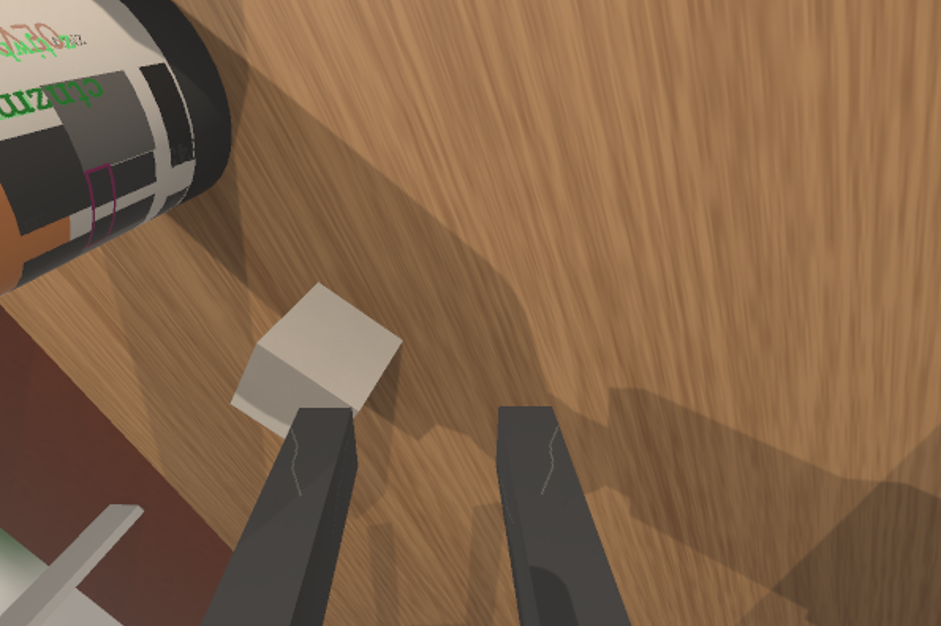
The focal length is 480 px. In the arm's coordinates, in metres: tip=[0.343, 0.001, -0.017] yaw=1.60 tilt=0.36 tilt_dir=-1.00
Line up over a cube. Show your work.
Cube: at (313, 361)
Spot straight below the gripper: (471, 331)
Gap right in the image ≈ -0.039 m
Gap up in the image ≈ 0.001 m
Image right, in the arm's axes = (cos(yaw), sin(yaw)) = (cos(1.60), sin(1.60)) = (-0.029, 1.000)
Image up, in the arm's axes = (-sin(yaw), cos(yaw)) = (-1.000, -0.029)
Move = gap right · image right + gap up · image up = -0.039 · (-0.029, 1.000) + 0.001 · (-1.000, -0.029) = (0.000, -0.039) m
New position = tip + move = (0.343, 0.001) + (0.000, -0.039) = (0.343, -0.038) m
Length of the move = √(0.000² + (-0.039)²) = 0.039 m
Lined up already (within 0.02 m)? 0.039 ≥ 0.02, so no
